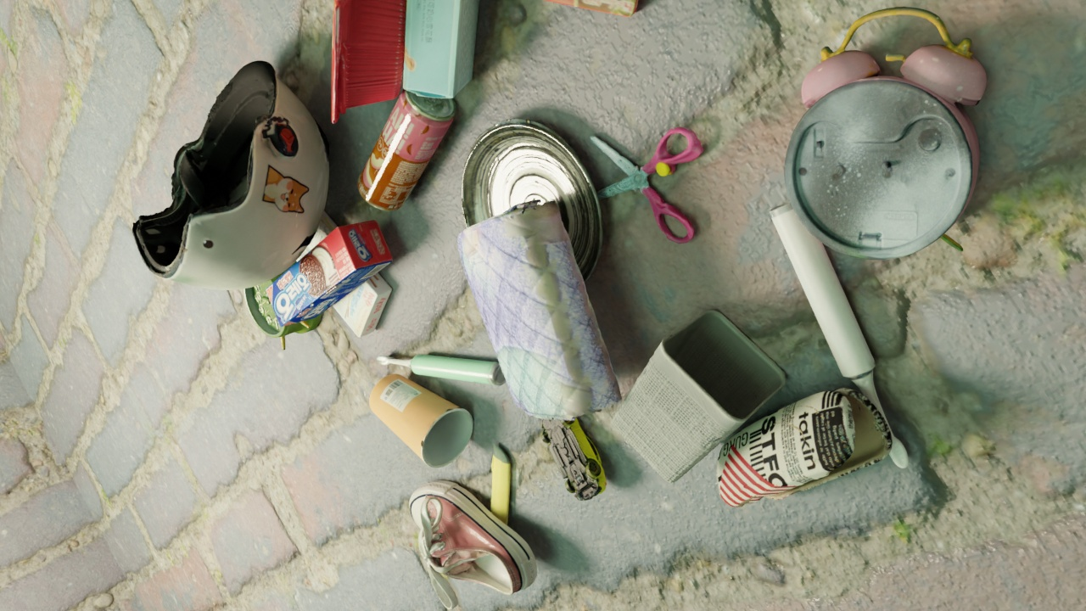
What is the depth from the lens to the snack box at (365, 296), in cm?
100.1
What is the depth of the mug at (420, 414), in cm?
95.4
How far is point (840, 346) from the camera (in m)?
0.578
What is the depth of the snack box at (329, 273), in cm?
95.0
